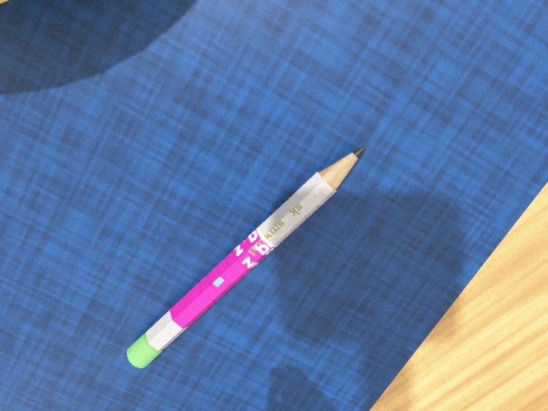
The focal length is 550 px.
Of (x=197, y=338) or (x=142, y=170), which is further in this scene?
(x=197, y=338)

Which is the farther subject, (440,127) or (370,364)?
(370,364)

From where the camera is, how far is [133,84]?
0.161 meters

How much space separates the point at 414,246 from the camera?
0.179 metres

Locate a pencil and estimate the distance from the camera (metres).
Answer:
[241,260], 0.171 metres

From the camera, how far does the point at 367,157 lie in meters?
0.169

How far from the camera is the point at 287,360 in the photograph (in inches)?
7.61

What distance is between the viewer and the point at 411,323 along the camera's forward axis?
189 mm

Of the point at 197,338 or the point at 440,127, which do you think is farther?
the point at 197,338

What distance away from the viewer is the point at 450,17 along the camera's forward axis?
0.156 meters

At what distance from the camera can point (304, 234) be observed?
17.7 centimetres

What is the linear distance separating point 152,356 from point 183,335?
0.49 inches

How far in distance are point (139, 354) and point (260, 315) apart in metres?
0.042

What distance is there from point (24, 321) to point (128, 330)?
3.5 cm

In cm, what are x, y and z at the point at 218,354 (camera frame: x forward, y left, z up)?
(19.2, 1.9, -5.2)

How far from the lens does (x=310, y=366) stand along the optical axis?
0.194 meters

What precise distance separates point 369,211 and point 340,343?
0.049 meters

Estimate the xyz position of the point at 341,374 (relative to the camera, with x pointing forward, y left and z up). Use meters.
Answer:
(0.196, -0.024, -0.060)
